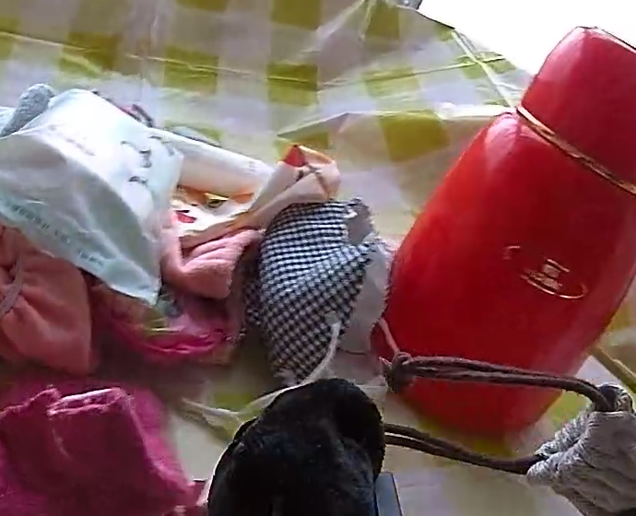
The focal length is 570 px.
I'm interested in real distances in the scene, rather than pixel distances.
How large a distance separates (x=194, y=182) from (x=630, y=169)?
0.278 metres

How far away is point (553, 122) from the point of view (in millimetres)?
255

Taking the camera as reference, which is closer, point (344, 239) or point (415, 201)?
point (344, 239)

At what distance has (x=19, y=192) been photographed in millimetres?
219

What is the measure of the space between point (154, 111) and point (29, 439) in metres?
0.429

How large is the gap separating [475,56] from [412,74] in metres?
0.083

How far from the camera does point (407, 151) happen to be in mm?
556

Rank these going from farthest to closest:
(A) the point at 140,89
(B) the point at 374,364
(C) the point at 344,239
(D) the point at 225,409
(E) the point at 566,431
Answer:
(A) the point at 140,89
(B) the point at 374,364
(C) the point at 344,239
(D) the point at 225,409
(E) the point at 566,431

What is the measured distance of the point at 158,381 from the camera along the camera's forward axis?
0.877 feet

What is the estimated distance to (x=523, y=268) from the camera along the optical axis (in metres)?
0.262

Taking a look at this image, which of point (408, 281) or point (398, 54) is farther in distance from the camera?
point (398, 54)

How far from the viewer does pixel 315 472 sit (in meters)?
0.092

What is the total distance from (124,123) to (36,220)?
0.348 feet

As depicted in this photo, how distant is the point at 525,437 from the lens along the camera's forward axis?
326 mm

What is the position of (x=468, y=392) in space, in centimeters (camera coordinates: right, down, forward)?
(8.2, 7.2, 29.6)

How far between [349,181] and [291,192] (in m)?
0.240

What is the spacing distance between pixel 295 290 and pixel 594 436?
151 mm

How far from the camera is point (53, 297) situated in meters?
0.222

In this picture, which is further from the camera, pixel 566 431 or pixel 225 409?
pixel 225 409

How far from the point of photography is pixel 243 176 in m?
0.398

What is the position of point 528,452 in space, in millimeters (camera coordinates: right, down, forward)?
(130, 117, 316)

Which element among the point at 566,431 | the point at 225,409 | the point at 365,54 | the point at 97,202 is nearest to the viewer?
the point at 566,431

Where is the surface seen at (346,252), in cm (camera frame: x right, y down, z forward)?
(1.4, -0.2, 27.5)
